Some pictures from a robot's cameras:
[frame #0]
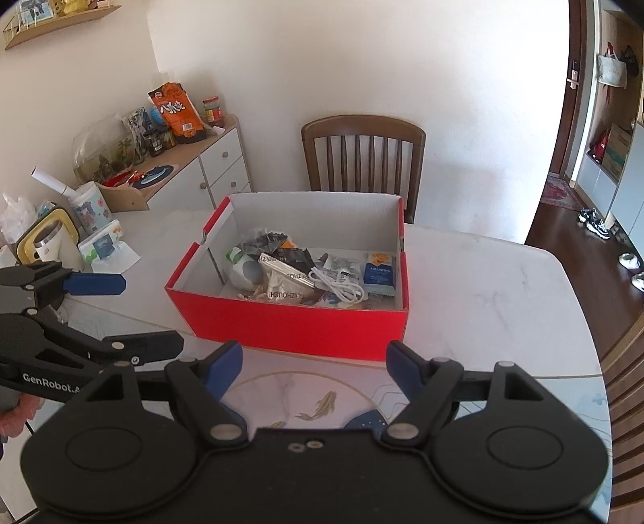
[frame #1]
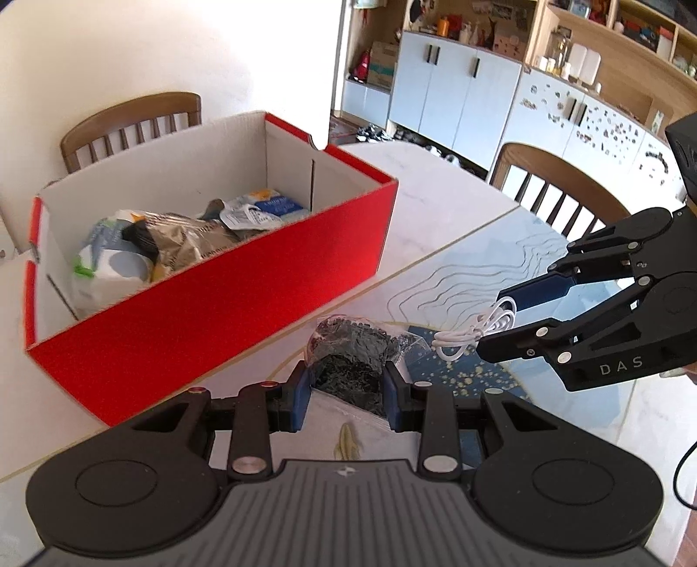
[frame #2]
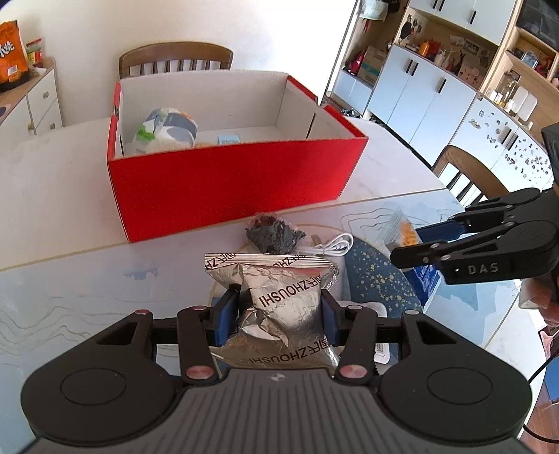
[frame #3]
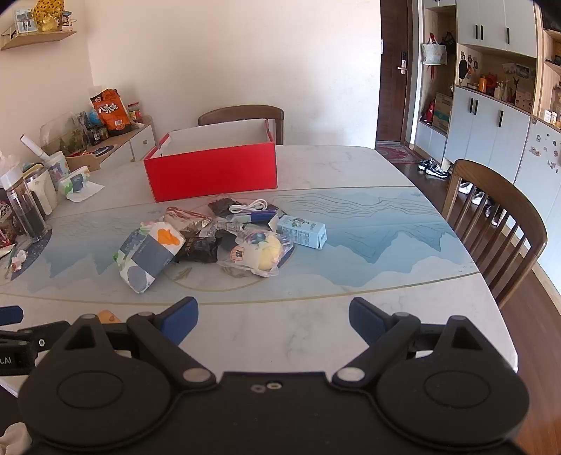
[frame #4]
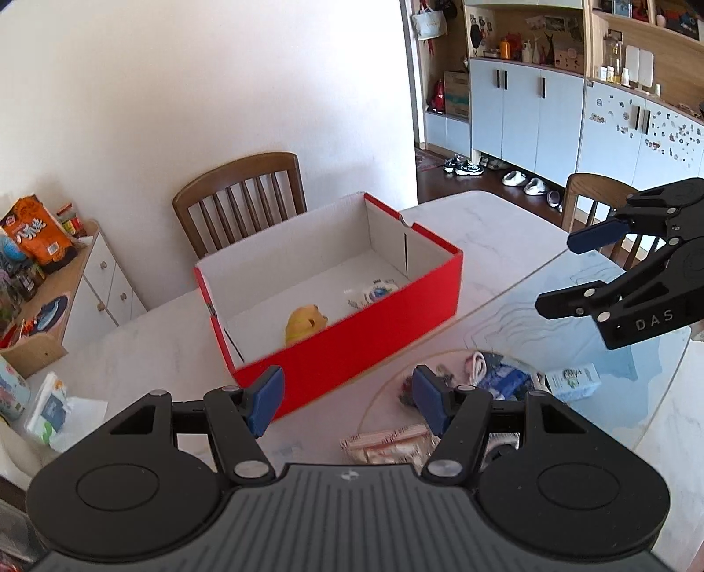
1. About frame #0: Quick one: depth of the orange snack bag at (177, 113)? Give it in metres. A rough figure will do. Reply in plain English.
The depth of the orange snack bag at (177, 113) is 0.89 metres.
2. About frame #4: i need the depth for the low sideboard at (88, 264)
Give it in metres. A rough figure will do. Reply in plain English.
The depth at the low sideboard at (88, 264) is 0.72 metres.
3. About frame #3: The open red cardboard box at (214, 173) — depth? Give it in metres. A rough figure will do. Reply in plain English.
The camera is separated from the open red cardboard box at (214, 173) by 0.52 metres.
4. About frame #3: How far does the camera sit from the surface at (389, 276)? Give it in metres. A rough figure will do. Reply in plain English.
The distance between the lens and the surface at (389, 276) is 0.35 metres.
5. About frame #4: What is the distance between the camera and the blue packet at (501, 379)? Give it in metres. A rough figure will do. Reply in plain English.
The z-distance from the camera to the blue packet at (501, 379) is 0.33 metres.
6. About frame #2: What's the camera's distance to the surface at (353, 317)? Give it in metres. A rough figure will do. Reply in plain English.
The depth at the surface at (353, 317) is 0.10 metres.
